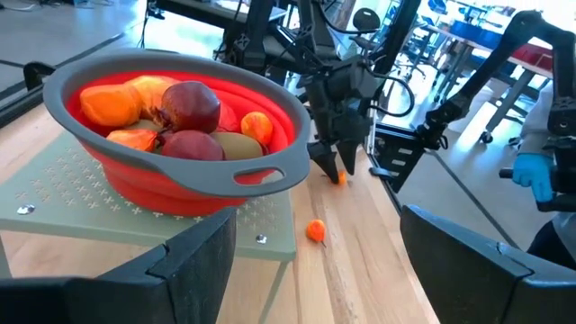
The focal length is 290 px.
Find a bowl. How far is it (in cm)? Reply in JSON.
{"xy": [204, 189], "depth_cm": 15.5}
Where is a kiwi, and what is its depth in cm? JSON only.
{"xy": [240, 147], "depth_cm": 25.7}
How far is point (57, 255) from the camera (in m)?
0.337
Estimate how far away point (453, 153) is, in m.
3.307
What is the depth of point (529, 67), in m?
3.311
